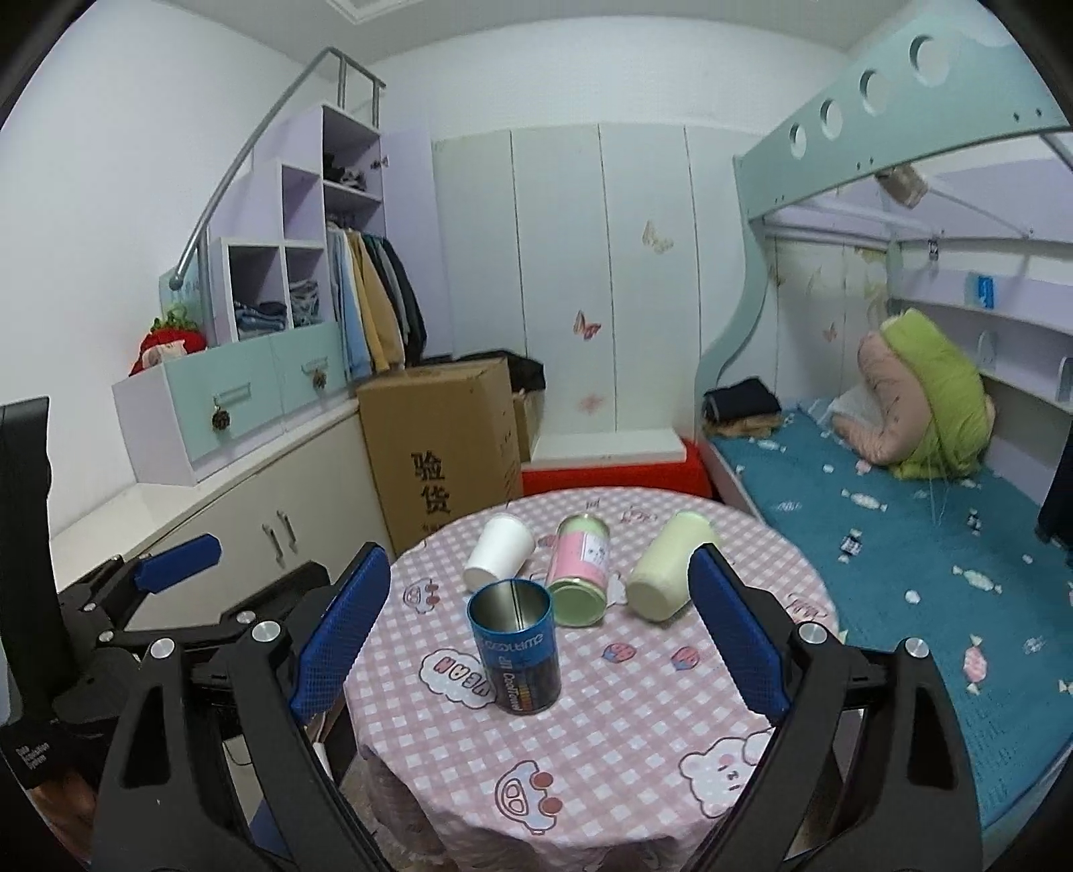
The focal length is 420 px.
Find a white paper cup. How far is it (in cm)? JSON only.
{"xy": [498, 551], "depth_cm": 47.5}
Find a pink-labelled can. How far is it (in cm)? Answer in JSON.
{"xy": [579, 569], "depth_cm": 40.8}
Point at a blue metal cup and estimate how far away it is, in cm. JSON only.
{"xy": [517, 646], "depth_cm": 27.5}
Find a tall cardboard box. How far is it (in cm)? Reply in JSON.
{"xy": [446, 450], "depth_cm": 126.8}
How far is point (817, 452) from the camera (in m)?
1.335
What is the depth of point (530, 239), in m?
1.698
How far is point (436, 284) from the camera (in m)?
1.743
